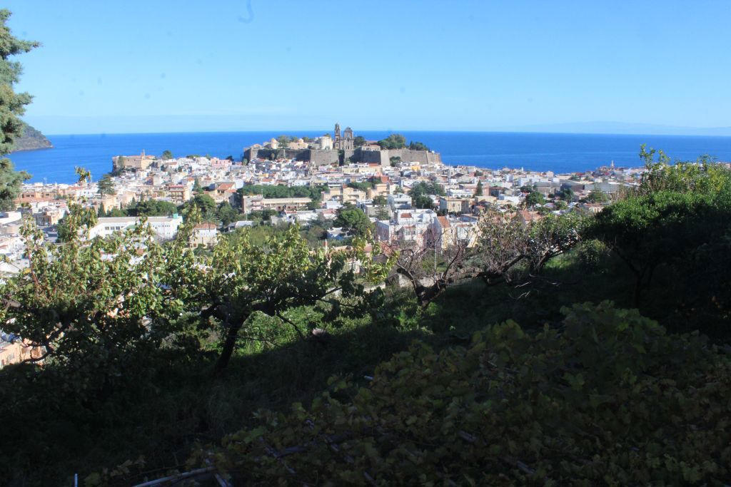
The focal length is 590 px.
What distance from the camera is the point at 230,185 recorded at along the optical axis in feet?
161

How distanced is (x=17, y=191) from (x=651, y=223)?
6471 mm

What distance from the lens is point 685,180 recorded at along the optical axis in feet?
26.0

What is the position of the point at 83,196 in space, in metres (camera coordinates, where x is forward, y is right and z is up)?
(4.55, -2.20, 0.37)

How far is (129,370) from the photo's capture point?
3.97m

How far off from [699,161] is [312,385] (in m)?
7.44

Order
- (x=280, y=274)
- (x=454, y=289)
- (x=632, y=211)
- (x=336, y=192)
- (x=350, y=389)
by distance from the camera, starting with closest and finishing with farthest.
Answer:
1. (x=350, y=389)
2. (x=280, y=274)
3. (x=632, y=211)
4. (x=454, y=289)
5. (x=336, y=192)

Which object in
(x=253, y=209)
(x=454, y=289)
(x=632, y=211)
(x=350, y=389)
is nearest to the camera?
(x=350, y=389)

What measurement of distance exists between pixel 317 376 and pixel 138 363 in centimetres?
125

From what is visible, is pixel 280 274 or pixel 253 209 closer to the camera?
pixel 280 274

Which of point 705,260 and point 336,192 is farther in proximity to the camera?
point 336,192

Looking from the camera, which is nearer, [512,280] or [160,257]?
[160,257]

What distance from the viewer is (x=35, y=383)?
3.67 m

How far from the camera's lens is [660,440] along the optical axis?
1.75 metres

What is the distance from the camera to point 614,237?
235 inches

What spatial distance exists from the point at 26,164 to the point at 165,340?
56.0 metres

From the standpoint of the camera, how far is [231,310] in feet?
14.1

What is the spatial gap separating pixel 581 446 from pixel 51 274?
3.63 meters

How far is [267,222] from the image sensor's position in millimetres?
28297

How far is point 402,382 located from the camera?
6.65 ft

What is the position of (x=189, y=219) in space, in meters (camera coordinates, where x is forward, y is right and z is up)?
(4.46, -1.34, 0.18)

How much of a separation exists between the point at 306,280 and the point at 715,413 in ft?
10.00

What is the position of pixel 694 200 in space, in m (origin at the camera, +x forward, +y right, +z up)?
(5.88, 3.31, 0.44)
